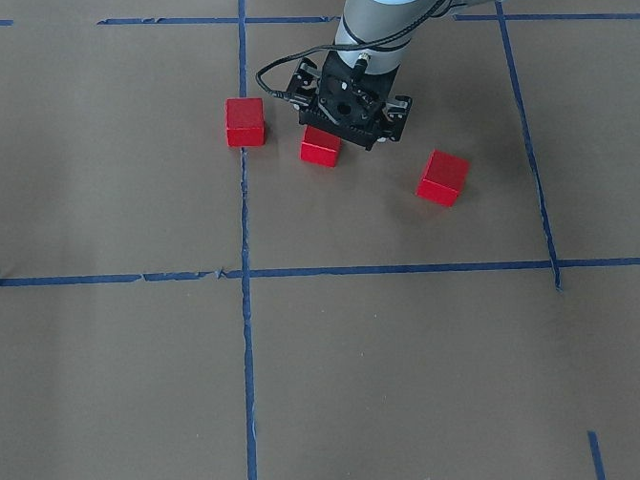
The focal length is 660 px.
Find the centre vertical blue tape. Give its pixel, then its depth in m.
(250, 397), 0.776 m
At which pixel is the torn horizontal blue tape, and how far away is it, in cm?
(69, 280), 82.0 cm
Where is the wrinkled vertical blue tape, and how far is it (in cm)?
(507, 52), 99.7 cm
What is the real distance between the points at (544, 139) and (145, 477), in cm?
68.3
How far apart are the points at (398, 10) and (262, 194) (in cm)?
35.4
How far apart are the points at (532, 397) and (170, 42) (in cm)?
68.5
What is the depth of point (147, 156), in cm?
89.1
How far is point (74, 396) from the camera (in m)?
0.765
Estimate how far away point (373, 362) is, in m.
0.797
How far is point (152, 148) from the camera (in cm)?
89.9
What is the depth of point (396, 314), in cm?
81.8
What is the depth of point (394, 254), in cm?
85.2
